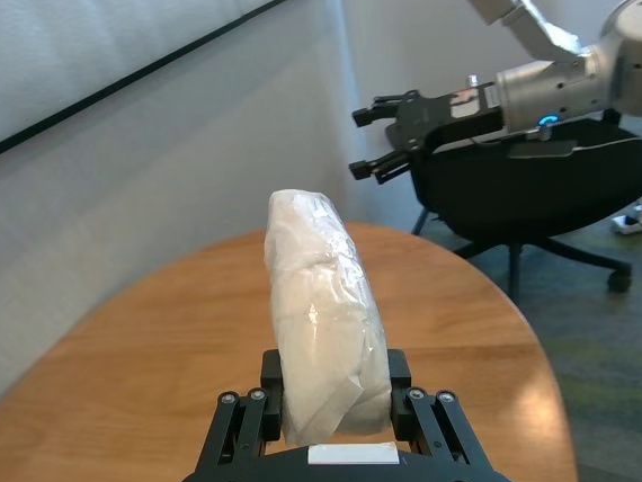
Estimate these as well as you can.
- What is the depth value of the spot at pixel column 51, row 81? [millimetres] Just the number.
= 538
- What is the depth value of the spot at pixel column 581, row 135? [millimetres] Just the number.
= 1198
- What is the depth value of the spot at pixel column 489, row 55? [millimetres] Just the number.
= 1123
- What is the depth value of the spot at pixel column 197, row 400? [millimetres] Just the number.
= 428
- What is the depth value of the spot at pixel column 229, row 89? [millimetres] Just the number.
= 835
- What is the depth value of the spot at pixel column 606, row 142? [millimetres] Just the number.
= 1131
